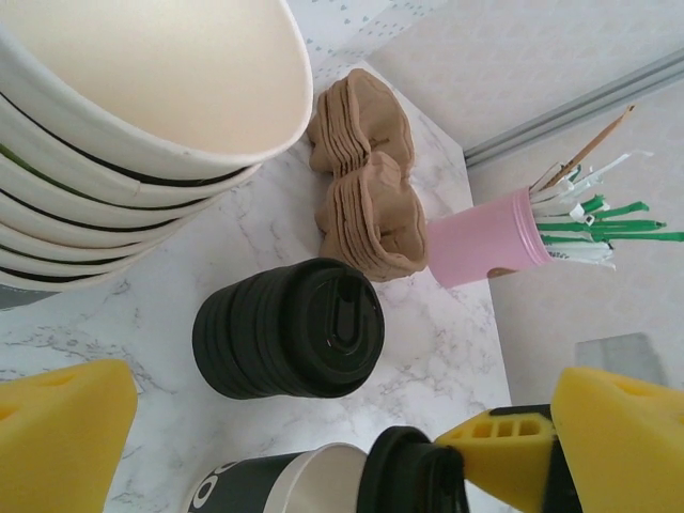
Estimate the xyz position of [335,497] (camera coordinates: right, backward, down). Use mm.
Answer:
(-3, -206, 121)

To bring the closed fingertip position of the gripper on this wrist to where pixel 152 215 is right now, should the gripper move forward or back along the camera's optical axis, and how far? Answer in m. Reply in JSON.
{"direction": "forward", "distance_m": 0.020}

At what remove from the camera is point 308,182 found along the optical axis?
17.95 inches

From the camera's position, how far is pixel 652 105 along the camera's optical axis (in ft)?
2.38

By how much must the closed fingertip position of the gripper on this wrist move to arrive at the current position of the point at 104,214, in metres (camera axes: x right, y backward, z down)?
(-0.062, -0.012, -0.040)

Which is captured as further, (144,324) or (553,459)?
(144,324)

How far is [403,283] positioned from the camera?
54.3cm

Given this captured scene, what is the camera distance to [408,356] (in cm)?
50.5

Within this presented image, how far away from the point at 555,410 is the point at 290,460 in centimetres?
17.1

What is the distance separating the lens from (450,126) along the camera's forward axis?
33.44 inches

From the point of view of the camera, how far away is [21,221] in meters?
0.11

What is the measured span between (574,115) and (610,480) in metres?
0.88

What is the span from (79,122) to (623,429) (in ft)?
0.37

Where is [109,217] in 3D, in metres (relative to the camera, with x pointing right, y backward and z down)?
(-0.061, -0.109, -0.010)

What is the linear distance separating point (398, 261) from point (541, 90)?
22.76 inches

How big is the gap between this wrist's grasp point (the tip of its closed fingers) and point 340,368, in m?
0.16

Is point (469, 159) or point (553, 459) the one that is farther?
point (469, 159)

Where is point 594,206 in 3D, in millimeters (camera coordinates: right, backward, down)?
(339, -554, -64)

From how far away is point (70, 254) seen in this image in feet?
0.42

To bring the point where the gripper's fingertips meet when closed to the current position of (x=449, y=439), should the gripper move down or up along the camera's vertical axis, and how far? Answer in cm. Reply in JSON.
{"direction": "down", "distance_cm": 6.9}

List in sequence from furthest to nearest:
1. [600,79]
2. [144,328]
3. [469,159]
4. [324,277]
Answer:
1. [469,159]
2. [600,79]
3. [144,328]
4. [324,277]

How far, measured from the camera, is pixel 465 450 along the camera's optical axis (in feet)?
0.71

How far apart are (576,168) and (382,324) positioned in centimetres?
41.9

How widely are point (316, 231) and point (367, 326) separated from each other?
18.7 cm

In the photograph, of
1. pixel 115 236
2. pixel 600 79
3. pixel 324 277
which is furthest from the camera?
pixel 600 79

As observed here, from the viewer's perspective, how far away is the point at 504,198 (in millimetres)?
560
